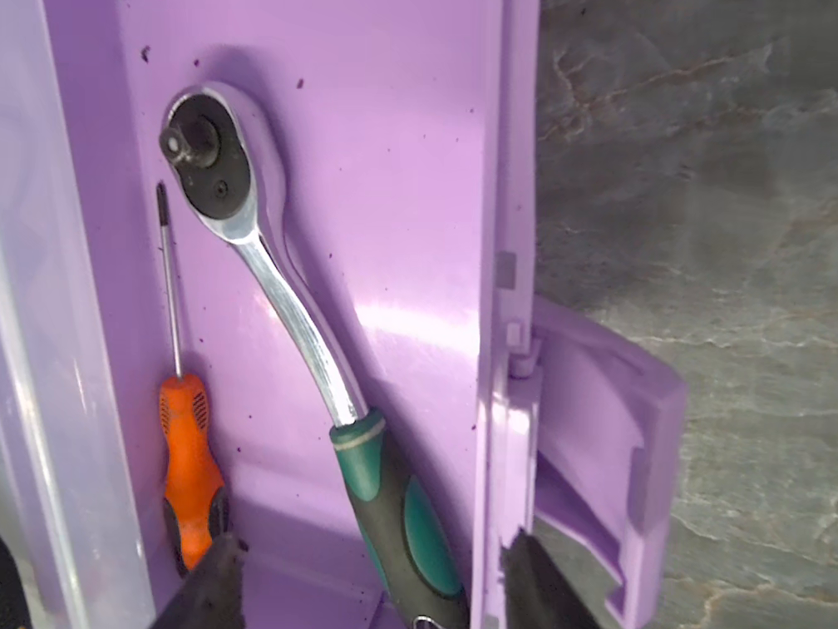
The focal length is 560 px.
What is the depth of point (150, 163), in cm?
19.1
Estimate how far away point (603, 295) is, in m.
0.17
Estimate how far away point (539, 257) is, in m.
0.17
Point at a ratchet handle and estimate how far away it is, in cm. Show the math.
Position in the image: (406, 544)
Opposite edges: (366, 546), (435, 515)
Apparent size = √((435 − 366)² + (546 − 515)²) = 76 px
Actual size ≈ 2.5 cm
Distance from the camera = focal length × actual size ÷ apparent size = 560 × 2.5 ÷ 76 = 18.4 cm
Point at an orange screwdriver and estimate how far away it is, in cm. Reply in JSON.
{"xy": [195, 488], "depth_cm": 21.0}
